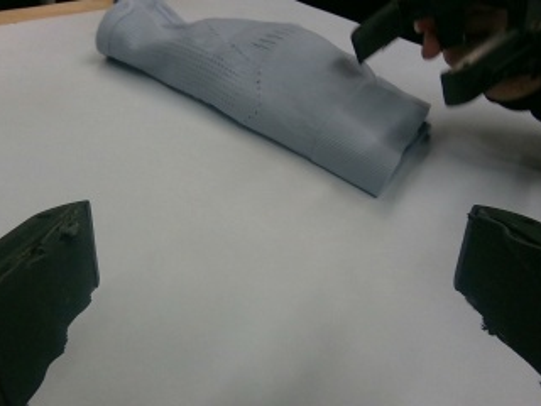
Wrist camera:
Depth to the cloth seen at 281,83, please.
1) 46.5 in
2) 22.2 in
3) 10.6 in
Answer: 3
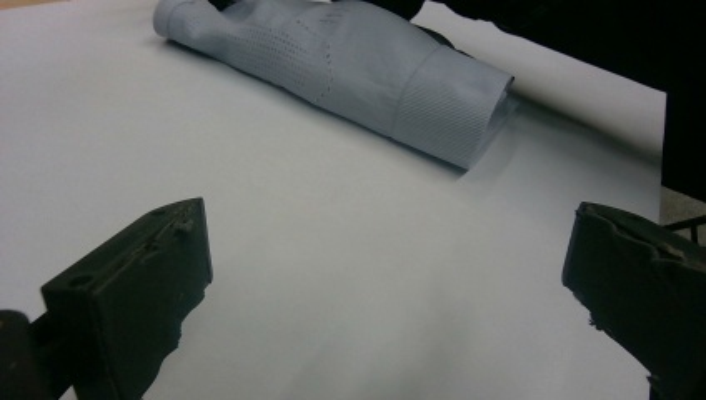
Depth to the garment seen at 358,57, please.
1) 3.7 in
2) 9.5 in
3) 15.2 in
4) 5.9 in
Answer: 2
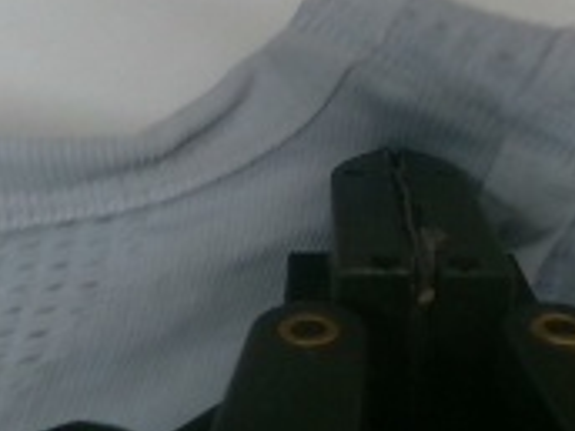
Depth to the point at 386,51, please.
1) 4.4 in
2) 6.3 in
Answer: 1
